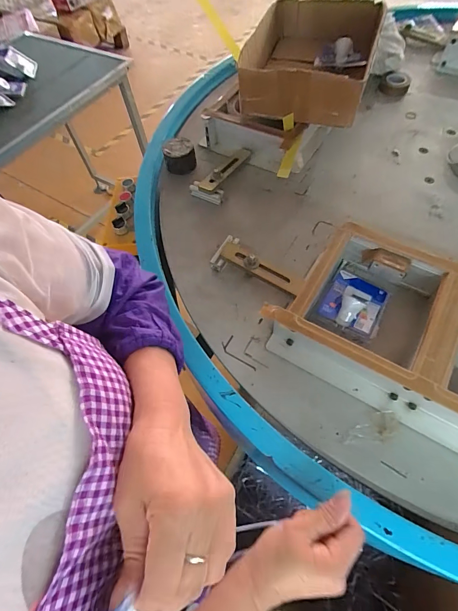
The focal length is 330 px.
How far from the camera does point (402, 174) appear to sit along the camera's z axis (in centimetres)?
62.2

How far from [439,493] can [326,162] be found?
560 mm

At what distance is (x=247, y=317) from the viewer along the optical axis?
0.488 m

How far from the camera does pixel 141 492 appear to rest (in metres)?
0.216

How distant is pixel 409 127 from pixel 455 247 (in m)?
0.317

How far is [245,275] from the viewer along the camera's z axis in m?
0.516

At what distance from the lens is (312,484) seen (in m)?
0.359

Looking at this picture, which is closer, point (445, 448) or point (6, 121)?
point (445, 448)

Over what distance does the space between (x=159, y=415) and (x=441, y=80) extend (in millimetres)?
996

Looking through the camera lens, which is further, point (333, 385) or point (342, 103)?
point (342, 103)

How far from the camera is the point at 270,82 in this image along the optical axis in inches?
21.29

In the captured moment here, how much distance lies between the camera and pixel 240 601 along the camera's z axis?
287 millimetres

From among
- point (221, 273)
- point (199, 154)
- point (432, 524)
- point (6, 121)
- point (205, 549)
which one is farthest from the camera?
point (6, 121)

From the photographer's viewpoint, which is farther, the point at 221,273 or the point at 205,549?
the point at 221,273

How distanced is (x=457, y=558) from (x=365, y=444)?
123 mm

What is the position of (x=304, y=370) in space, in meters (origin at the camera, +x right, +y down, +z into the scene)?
(0.101, 0.086, 0.443)

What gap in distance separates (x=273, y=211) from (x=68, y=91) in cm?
101.4

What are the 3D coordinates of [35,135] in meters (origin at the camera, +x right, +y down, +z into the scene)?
(-0.683, -0.597, 1.174)

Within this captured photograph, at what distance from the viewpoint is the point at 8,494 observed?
18.0cm

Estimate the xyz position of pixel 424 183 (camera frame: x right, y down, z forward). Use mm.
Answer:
(359, -224, 611)

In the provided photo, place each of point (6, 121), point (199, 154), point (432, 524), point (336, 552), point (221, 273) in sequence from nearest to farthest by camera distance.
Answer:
point (336, 552)
point (432, 524)
point (221, 273)
point (199, 154)
point (6, 121)

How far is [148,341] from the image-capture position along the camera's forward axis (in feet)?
1.029

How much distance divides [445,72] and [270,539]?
1036 millimetres
